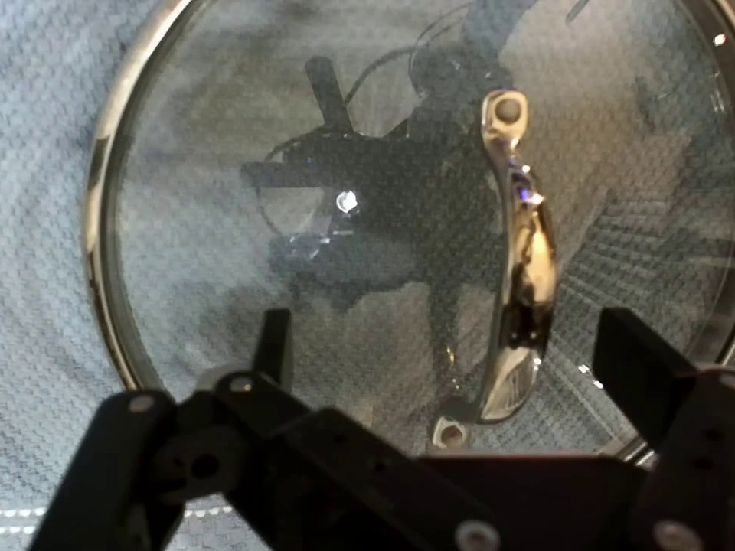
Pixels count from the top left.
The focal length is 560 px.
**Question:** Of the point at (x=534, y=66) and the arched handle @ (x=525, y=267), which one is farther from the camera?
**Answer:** The point at (x=534, y=66) is further away.

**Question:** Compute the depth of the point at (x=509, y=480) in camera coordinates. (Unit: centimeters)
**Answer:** Roughly 9.1 centimeters from the viewpoint.

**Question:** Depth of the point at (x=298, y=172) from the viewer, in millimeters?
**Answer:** Looks like 195 millimeters.

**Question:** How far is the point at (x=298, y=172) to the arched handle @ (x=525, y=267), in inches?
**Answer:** Best guess: 3.5 inches.

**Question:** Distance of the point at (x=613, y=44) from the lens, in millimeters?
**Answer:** I'd say 198 millimeters.

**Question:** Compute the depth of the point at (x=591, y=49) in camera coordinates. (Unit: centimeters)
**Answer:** I'd say 19.8 centimeters.

